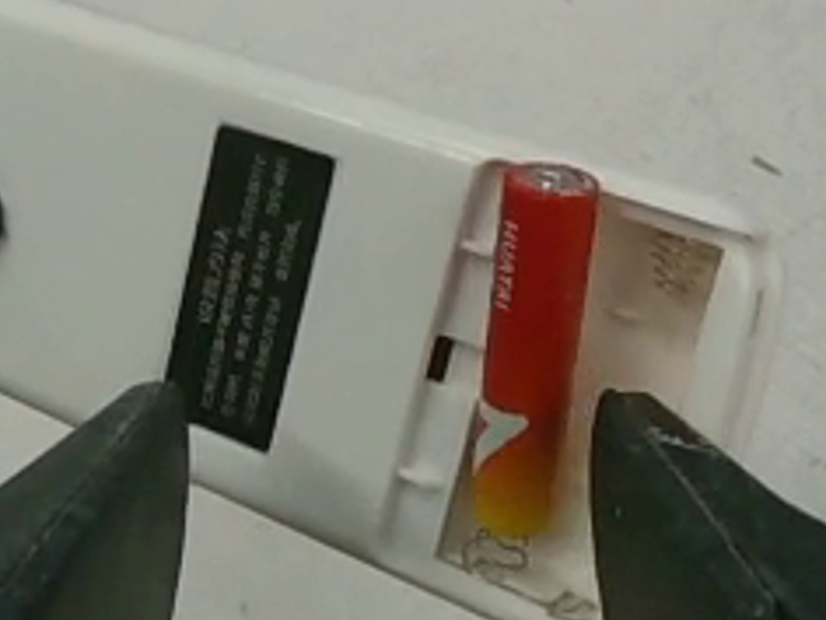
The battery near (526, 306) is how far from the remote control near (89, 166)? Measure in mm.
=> approx. 63 mm
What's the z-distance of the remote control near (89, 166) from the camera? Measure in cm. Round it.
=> approx. 18 cm
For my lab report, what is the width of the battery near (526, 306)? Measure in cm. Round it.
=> approx. 1 cm
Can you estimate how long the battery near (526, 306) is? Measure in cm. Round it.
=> approx. 4 cm
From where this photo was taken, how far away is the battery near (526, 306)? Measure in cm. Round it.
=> approx. 15 cm
